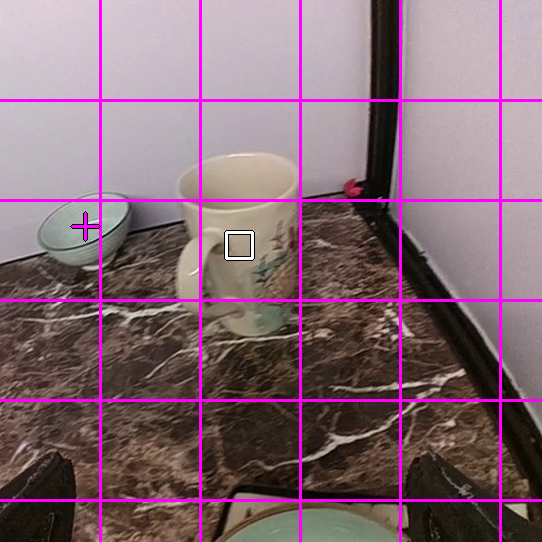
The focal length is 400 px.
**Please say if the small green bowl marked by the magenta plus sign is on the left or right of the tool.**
left

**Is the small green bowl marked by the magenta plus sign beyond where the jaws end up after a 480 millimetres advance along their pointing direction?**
no

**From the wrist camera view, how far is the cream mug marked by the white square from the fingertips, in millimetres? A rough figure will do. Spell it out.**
one hundred ninety-five millimetres

